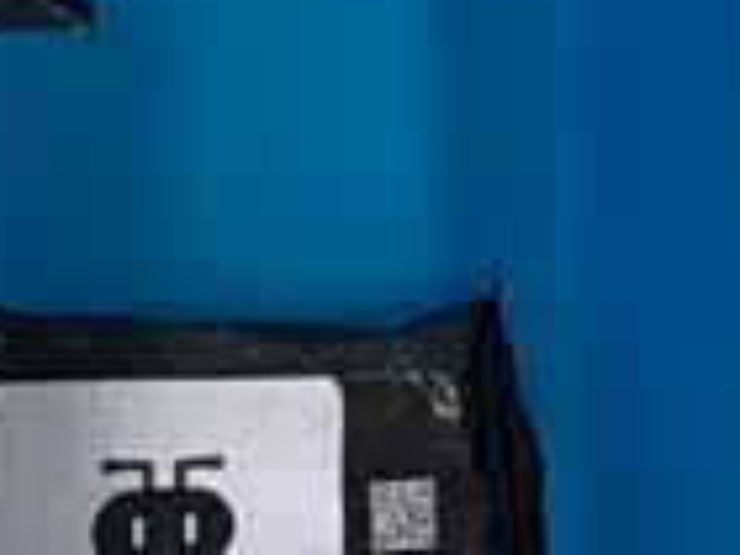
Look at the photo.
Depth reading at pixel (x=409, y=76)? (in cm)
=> 26.2
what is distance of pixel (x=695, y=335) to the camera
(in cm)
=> 23.6
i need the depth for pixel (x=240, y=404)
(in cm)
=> 22.4
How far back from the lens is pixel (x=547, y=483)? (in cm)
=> 26.7
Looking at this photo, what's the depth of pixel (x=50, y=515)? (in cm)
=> 22.0
